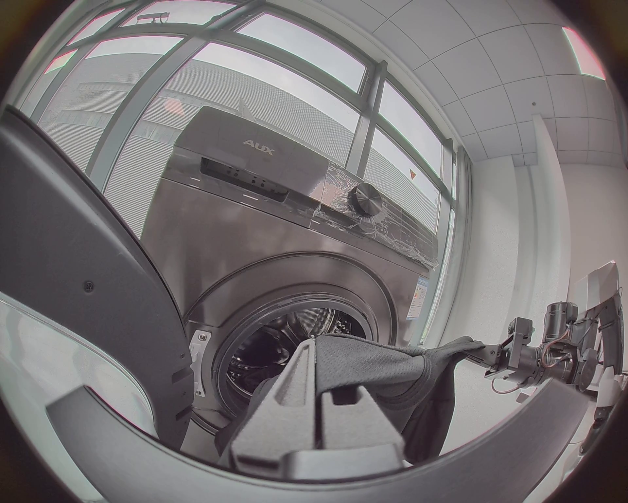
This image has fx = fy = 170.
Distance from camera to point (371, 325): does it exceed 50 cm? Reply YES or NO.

NO

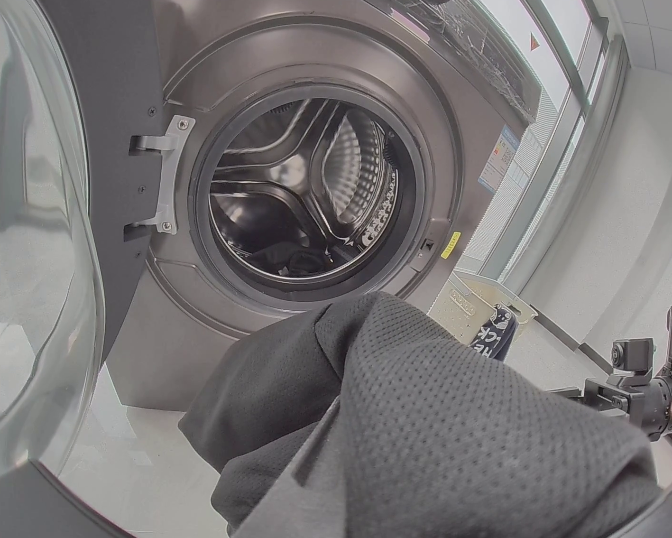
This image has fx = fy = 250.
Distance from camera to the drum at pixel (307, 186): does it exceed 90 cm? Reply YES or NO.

NO

